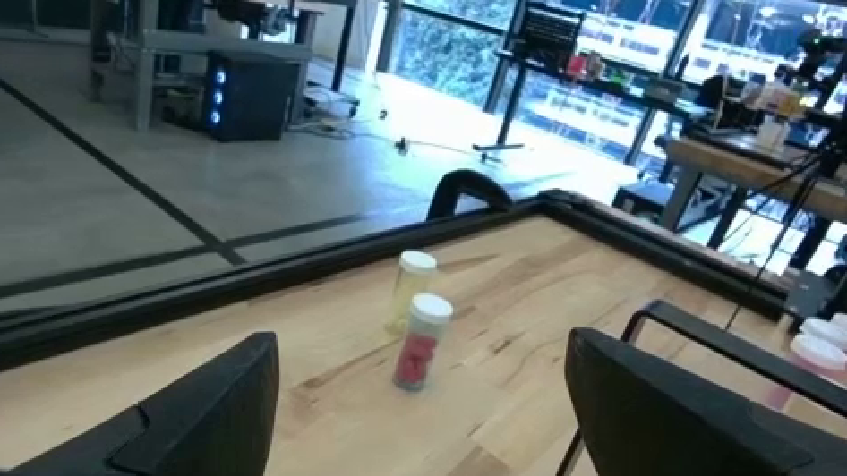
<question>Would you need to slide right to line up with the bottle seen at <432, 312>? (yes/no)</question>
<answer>yes</answer>
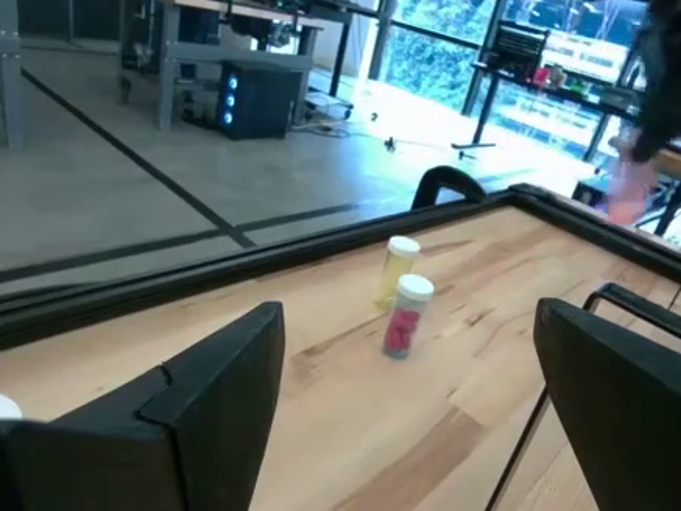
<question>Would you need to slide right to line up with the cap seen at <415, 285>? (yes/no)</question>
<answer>yes</answer>
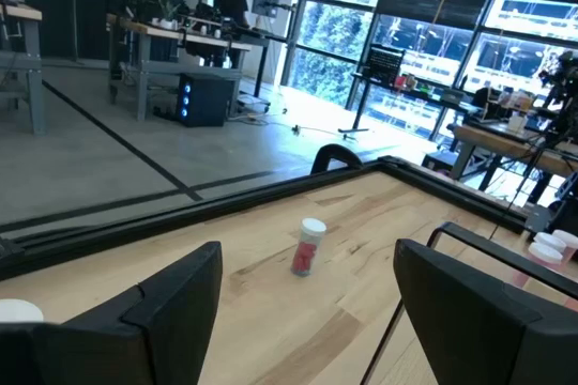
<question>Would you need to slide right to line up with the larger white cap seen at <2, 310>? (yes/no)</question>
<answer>no</answer>
